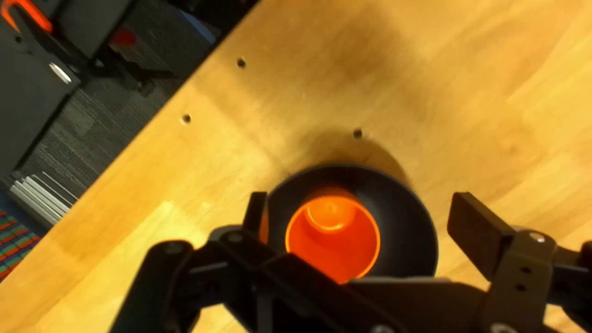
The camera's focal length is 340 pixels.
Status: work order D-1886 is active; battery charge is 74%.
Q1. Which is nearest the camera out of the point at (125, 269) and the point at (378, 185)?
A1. The point at (378, 185)

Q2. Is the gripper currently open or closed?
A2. The gripper is open.

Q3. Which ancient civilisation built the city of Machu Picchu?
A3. The Inca civilisation.

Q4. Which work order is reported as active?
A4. The active work order is D-1886.

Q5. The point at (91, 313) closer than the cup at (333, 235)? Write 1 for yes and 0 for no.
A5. 0

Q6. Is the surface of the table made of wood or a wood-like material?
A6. Yes, it is.

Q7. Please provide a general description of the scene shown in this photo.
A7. The view looks down at a light wooden tabletop, where an orange cup sits in a round black dish between the dark jaws of a gripper. A few small dark holes are visible in the wood. Beyond the edge of the table, there is a dark grey floor with some dark and orange items in the background.

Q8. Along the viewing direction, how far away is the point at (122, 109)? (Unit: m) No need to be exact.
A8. 1.17 metres

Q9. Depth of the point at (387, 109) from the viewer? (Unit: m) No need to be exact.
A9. 0.33 metres

